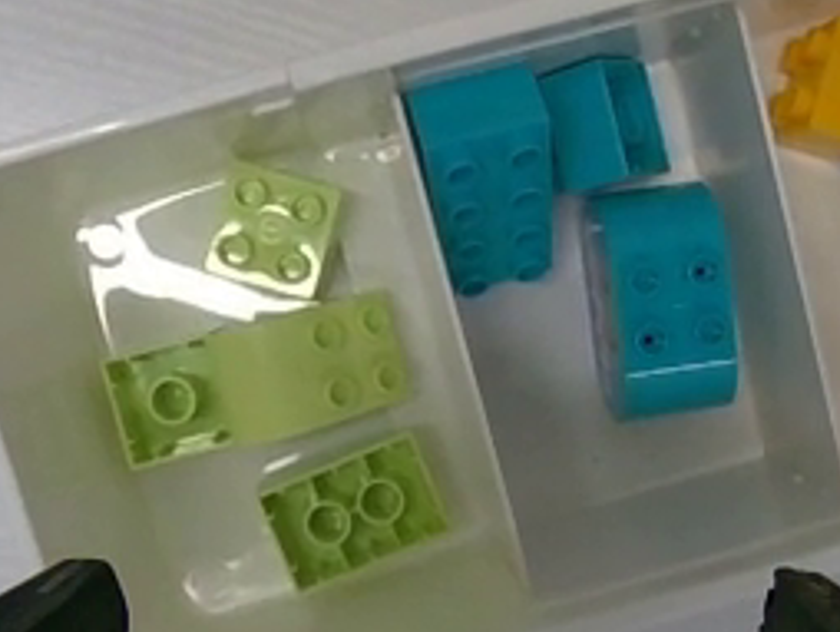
Query: If the lime green brick seen at x=365, y=507 were pushed straight toward the cyan block seen at x=659, y=249, which way would it move from the camera's view, right or left?
Result: Right.
Query: In the picture, is moving to the cyan block seen at x=659, y=249 from the centre a move towards or away from the right edge?
Result: Towards.
